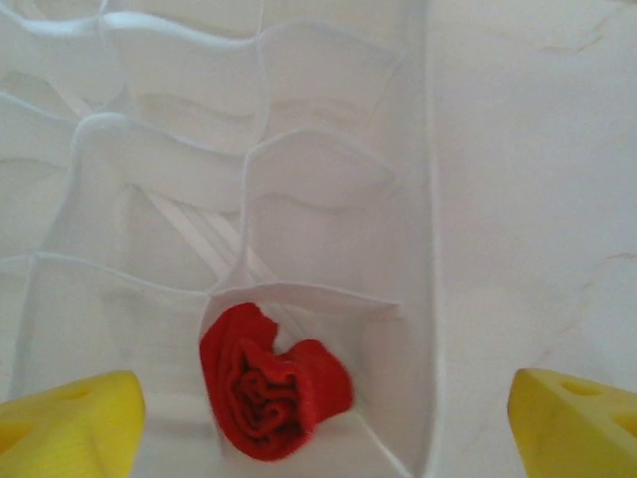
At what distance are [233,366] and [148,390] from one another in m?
0.106

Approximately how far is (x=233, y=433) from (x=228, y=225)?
5.51 inches

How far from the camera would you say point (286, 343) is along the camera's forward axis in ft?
0.848

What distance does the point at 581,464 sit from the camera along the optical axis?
7.0cm

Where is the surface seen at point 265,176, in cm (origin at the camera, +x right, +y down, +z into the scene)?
(-3.4, -4.1, 27.7)

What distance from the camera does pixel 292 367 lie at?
157 millimetres

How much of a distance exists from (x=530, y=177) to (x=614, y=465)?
280mm

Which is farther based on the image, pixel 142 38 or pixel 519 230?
pixel 519 230

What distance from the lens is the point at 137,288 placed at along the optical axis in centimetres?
25.6

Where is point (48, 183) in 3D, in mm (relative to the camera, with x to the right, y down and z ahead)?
(-167, -34, 262)

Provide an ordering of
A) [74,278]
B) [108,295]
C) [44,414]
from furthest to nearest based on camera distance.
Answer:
[108,295], [74,278], [44,414]

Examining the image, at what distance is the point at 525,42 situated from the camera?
33.5 cm

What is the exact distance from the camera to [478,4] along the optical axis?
338 millimetres

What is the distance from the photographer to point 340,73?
11.84 inches

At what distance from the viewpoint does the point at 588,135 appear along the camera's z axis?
0.322m

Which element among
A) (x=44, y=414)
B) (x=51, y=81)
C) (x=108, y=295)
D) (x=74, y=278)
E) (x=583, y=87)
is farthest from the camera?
(x=583, y=87)

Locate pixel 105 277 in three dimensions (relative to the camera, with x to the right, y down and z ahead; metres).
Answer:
(-0.127, 0.023, 0.254)

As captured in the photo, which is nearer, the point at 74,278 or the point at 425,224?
the point at 74,278

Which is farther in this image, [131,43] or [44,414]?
[131,43]

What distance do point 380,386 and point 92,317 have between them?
171 millimetres

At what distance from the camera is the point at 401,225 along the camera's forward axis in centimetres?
28.7

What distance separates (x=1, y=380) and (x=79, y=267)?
88 mm
